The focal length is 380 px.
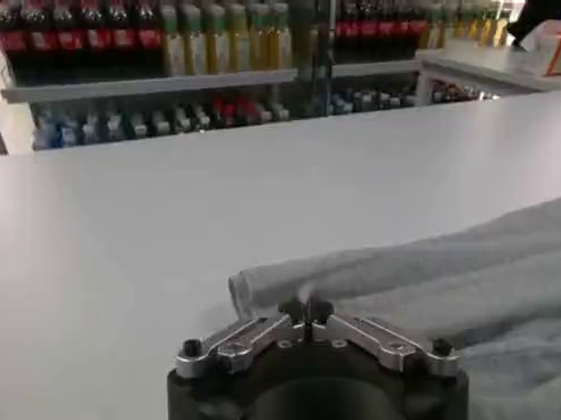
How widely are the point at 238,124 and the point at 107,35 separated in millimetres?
478

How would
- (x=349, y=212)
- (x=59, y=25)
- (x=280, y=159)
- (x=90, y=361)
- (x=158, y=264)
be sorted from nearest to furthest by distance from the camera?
(x=90, y=361)
(x=158, y=264)
(x=349, y=212)
(x=280, y=159)
(x=59, y=25)

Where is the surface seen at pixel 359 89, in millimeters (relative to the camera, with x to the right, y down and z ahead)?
(334, -511, 1601)

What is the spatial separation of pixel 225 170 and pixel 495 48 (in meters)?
1.337

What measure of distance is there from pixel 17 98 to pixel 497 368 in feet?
4.235

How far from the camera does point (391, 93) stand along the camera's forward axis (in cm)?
160.1

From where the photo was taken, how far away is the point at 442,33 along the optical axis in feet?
4.834

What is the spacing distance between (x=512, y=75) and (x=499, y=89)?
65 millimetres

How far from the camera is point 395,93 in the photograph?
1604 millimetres

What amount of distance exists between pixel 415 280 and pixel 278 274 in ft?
0.336

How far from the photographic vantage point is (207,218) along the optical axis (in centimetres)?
34.7

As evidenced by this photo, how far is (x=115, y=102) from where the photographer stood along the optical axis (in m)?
1.367

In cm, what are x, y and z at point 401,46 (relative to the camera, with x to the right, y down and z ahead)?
(46.7, -63.2, 145.3)

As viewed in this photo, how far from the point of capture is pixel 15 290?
26.3 cm

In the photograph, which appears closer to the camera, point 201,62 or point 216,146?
point 216,146

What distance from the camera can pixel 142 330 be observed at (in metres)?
0.233

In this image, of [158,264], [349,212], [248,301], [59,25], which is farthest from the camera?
[59,25]

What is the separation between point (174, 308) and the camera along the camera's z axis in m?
0.249

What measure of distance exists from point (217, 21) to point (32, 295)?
113.2 cm

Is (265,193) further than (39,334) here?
Yes

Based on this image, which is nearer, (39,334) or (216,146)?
(39,334)

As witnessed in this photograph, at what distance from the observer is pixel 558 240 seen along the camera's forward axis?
0.317 meters

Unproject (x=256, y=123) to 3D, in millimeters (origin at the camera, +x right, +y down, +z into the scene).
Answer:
(-86, -309, 1356)
